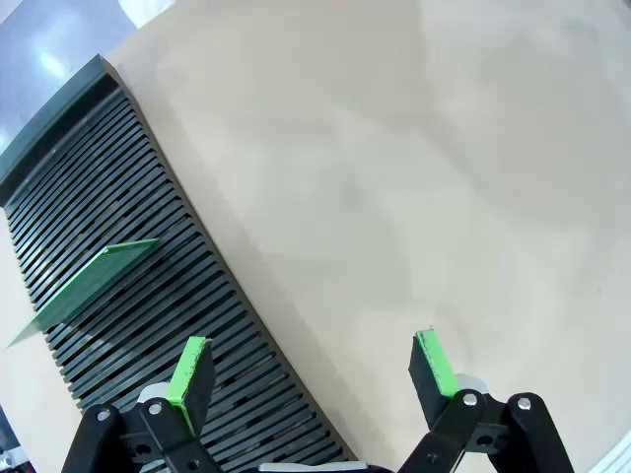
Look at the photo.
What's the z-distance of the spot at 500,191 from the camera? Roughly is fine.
That's 24 centimeters.
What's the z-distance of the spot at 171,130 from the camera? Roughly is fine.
That's 27 centimeters.
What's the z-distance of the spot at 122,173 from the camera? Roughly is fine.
That's 25 centimeters.
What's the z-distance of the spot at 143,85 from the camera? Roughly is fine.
That's 28 centimeters.
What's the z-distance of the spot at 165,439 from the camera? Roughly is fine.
That's 8 centimeters.
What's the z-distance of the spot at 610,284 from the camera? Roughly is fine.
That's 22 centimeters.
